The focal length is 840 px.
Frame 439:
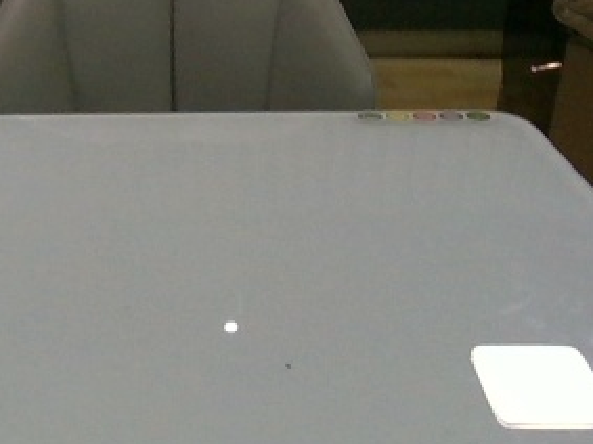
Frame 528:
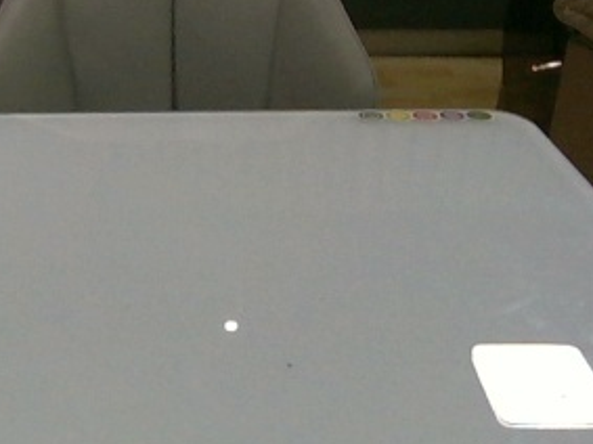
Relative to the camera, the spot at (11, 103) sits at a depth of nine hundred twenty-five millimetres.
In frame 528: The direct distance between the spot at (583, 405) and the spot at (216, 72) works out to six hundred forty millimetres.
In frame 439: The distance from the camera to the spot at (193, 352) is five hundred thirty-five millimetres.
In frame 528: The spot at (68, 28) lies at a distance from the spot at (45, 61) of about fifty-four millimetres.
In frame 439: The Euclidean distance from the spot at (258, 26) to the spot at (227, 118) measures one hundred eighty-one millimetres.
